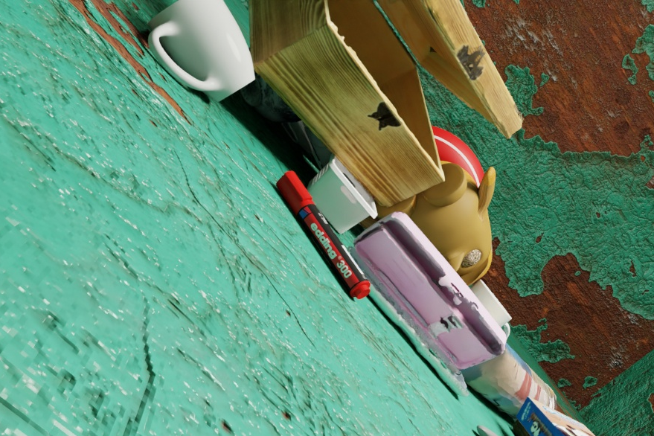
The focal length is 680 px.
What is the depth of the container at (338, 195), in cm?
83.0
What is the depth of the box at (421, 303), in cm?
72.5
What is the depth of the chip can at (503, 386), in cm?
92.0
